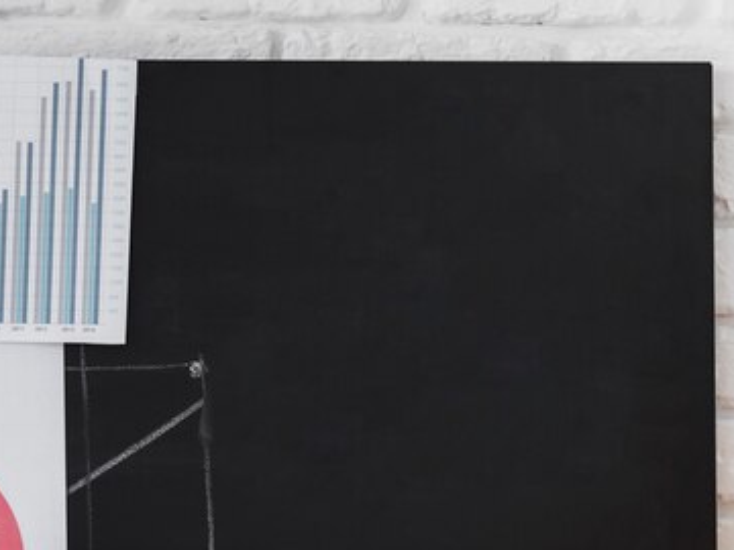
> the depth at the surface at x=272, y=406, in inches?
57.6
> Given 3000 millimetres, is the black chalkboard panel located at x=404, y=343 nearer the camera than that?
yes
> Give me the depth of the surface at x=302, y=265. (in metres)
1.463
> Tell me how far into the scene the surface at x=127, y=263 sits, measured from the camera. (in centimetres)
145.8
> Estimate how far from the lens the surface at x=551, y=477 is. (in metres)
1.467
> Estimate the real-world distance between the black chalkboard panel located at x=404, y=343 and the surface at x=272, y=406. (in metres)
0.106
